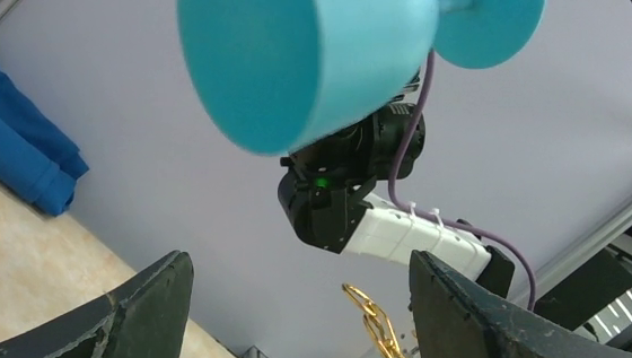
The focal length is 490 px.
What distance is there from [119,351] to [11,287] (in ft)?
1.894

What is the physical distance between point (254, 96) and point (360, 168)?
290 millimetres

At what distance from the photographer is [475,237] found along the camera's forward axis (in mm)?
572

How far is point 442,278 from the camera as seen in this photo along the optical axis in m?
0.116

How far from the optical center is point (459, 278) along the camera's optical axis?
0.378 ft

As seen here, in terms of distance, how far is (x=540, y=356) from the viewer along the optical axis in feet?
0.234

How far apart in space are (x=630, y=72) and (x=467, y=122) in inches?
12.04

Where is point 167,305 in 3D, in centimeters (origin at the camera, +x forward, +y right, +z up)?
(11.9, -3.7, -3.1)

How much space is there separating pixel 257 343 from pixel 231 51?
0.887 m

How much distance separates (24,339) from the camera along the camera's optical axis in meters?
0.078

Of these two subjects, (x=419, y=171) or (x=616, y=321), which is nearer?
(x=419, y=171)

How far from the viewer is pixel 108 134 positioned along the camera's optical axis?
83.6 centimetres

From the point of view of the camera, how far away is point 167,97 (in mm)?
832

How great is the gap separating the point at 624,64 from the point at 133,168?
35.19 inches

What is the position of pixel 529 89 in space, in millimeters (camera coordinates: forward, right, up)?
(880, 378, 157)

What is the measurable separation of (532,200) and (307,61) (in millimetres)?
883

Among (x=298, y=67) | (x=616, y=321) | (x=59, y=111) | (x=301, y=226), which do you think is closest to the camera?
(x=298, y=67)

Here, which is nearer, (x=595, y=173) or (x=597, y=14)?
(x=597, y=14)

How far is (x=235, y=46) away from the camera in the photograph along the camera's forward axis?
171 mm

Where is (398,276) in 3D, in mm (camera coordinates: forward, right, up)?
(968, 163, -193)

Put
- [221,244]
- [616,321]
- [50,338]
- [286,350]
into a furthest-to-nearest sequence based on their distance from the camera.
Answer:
[616,321] → [286,350] → [221,244] → [50,338]

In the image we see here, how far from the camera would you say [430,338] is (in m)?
0.123

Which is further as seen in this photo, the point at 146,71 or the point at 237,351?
the point at 237,351
